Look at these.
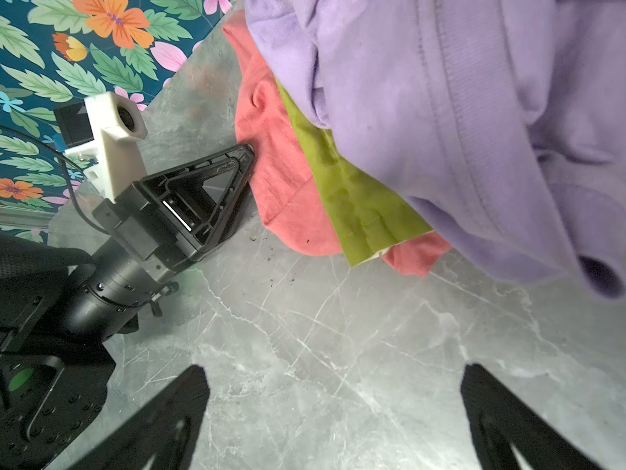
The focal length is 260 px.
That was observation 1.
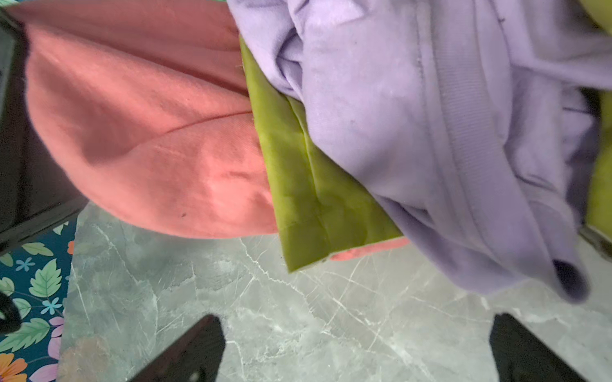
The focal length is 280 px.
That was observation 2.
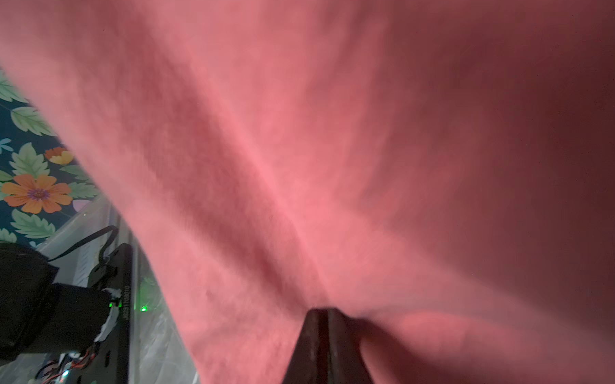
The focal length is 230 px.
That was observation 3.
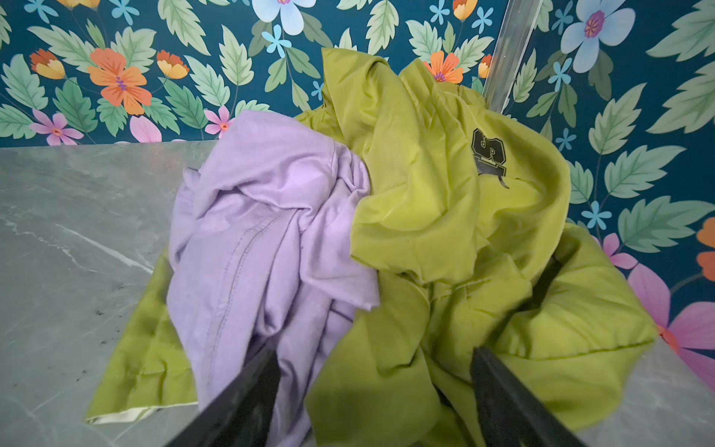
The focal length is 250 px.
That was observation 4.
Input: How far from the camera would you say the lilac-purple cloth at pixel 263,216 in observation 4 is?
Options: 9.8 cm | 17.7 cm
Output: 17.7 cm
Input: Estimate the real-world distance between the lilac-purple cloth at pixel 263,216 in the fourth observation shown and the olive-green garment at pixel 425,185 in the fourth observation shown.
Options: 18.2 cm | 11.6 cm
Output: 11.6 cm
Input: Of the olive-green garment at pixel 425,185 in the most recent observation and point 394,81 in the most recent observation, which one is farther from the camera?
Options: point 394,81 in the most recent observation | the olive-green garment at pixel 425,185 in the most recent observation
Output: point 394,81 in the most recent observation
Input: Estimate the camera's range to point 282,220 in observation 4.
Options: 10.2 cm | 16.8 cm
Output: 16.8 cm
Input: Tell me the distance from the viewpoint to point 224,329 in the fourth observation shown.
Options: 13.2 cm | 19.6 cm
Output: 13.2 cm
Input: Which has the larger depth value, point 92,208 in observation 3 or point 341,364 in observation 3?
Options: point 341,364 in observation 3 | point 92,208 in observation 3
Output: point 92,208 in observation 3
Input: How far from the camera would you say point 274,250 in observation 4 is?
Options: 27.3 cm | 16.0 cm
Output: 16.0 cm
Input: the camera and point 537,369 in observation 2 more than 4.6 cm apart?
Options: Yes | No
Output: Yes
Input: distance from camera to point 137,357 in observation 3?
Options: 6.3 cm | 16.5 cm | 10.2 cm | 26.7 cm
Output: 26.7 cm
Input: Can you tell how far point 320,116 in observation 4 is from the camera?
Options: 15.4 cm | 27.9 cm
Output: 27.9 cm
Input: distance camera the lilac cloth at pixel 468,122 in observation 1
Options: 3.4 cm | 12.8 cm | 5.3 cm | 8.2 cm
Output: 8.2 cm
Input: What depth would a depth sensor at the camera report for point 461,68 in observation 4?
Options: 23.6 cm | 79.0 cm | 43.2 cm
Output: 43.2 cm
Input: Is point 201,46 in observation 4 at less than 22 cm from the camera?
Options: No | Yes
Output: No
